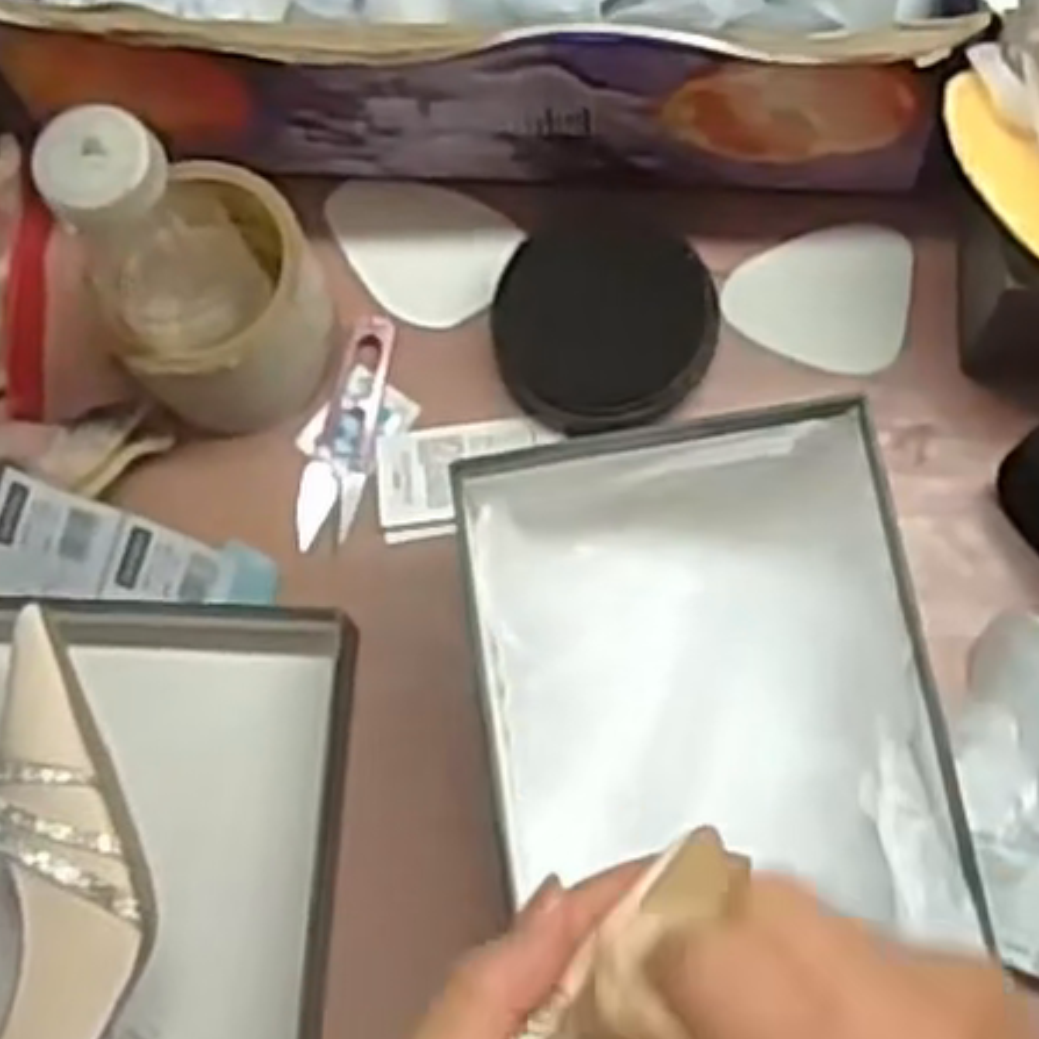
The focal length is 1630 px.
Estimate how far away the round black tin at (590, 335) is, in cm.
68.7
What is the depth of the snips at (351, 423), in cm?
69.3
